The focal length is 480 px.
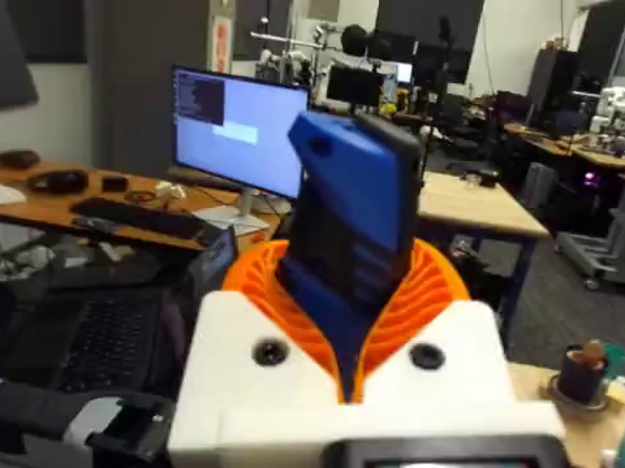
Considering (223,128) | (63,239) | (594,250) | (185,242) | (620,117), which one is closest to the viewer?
(185,242)

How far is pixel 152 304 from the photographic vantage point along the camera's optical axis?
3.340 feet

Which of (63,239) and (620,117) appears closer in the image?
(63,239)

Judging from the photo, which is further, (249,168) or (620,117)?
(620,117)

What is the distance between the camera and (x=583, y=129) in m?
6.587

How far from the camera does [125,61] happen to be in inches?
131.46

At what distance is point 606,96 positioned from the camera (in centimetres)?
619.3

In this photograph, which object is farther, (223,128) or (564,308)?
(564,308)

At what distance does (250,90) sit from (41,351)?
1.061 metres

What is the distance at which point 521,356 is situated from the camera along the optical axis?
10.393 ft

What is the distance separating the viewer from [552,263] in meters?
5.007

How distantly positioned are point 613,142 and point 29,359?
6.970m

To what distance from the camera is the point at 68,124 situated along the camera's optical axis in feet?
10.581

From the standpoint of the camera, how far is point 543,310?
389.2cm

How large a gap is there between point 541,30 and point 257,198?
6989 millimetres

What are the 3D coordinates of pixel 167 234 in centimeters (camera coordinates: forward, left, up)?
(162.1, 48.7, -0.2)

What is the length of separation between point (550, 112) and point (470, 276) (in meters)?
4.788

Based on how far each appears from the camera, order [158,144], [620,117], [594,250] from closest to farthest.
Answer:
[158,144] → [594,250] → [620,117]

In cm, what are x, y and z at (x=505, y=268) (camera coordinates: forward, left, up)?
(402.0, -165.8, -29.6)

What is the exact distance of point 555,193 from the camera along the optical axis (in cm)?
598.9

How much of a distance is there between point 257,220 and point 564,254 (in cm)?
463.3

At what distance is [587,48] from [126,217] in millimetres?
7689

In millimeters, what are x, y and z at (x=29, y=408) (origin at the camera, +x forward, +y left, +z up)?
(437, 252, -156)
